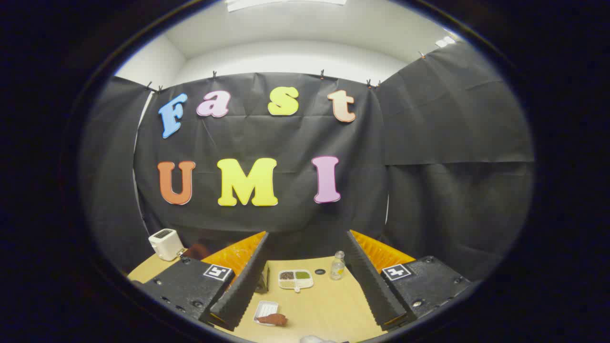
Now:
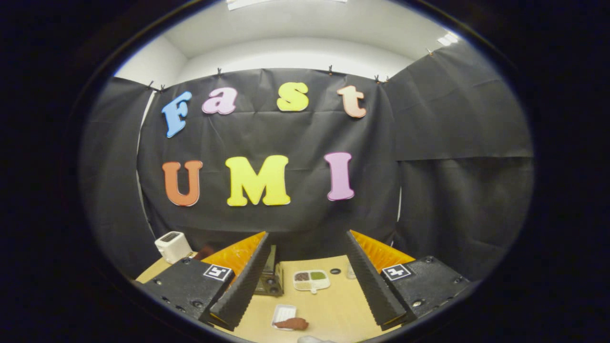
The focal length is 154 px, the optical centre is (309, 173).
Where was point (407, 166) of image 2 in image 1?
[395, 170]
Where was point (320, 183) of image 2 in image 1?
[307, 186]
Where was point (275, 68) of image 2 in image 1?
[268, 72]
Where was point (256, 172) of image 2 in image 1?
[246, 174]
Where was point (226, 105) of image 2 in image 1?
[219, 108]
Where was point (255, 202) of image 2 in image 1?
[244, 202]
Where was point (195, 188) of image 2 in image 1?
[187, 187]
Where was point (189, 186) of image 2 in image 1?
[182, 185]
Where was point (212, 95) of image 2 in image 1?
[207, 98]
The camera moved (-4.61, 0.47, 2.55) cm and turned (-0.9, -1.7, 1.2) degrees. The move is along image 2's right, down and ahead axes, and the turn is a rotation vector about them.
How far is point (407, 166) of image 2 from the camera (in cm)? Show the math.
In image 1: (395, 170)
Lens distortion: too large to triangulate
Depth ≈ 78.9 cm
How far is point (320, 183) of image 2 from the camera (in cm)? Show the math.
In image 1: (307, 186)
Lens distortion: small
Corrected for the turn = (307, 186) rotated by (0.9, 1.7, -1.2) degrees = (312, 184)
Parallax in x = 312 - 320 = -8 px, too small to triangulate
Depth ≈ 85.5 cm
